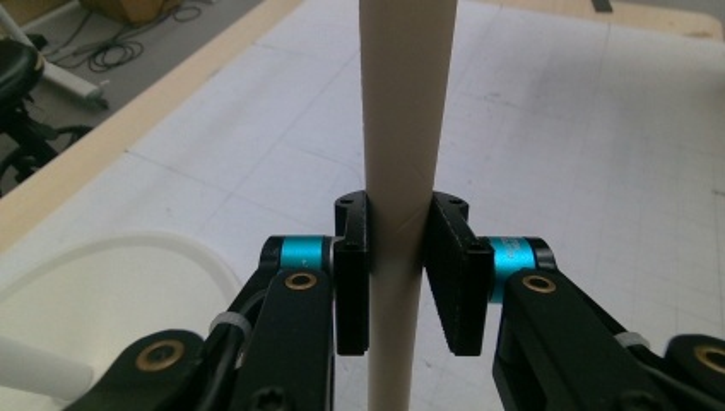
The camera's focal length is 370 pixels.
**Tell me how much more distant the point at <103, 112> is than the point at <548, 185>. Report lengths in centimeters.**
112.7 cm

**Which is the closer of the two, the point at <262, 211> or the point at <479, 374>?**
the point at <479, 374>

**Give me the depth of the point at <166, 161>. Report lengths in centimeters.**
33.7 cm

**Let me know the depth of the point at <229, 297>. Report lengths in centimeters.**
24.4 cm

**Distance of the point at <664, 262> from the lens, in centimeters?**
25.3 cm

